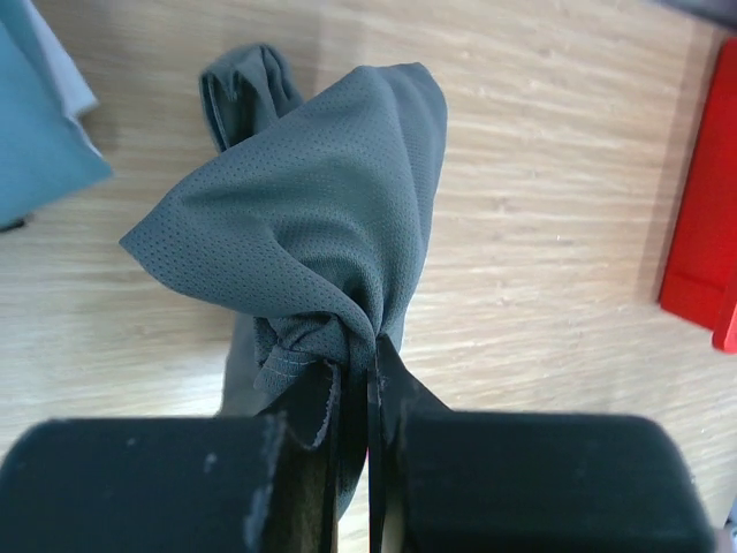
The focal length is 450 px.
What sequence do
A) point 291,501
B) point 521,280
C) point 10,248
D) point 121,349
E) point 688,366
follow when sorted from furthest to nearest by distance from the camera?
point 688,366 > point 521,280 > point 121,349 > point 10,248 > point 291,501

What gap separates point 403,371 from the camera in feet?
0.338

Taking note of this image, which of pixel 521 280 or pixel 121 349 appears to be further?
pixel 521 280

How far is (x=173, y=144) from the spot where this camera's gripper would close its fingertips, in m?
0.163

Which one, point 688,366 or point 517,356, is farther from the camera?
point 688,366

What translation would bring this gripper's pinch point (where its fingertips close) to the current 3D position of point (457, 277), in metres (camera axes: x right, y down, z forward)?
(0.071, -0.020, 0.200)

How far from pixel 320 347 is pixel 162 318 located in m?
0.192

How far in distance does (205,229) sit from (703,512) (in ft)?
0.288

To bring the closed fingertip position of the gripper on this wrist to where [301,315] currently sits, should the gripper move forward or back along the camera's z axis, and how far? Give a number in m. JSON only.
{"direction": "back", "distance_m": 0.043}

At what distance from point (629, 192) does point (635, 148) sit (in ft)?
0.129

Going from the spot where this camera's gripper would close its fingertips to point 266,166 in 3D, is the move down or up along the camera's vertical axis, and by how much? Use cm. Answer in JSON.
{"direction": "up", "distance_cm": 4.3}

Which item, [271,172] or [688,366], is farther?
[688,366]

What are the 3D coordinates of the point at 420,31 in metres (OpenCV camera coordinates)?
(0.032, -0.153, 0.279)

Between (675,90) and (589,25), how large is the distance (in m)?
0.122

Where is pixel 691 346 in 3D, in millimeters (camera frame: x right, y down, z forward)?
(384, 80, 534)

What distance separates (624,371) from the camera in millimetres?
488

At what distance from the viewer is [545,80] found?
0.329m

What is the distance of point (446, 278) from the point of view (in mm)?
345

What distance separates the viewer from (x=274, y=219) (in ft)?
0.334

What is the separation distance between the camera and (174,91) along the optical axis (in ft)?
0.765

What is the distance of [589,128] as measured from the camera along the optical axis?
36.1 centimetres

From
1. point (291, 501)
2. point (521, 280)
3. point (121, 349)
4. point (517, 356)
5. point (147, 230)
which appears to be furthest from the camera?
point (517, 356)

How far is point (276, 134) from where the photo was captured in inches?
3.98

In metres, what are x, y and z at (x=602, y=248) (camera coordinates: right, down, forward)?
(0.214, -0.028, 0.411)

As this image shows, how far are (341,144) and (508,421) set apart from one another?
3.22 inches

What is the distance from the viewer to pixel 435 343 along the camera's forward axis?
1.183 ft

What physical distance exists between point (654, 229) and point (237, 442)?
0.499m
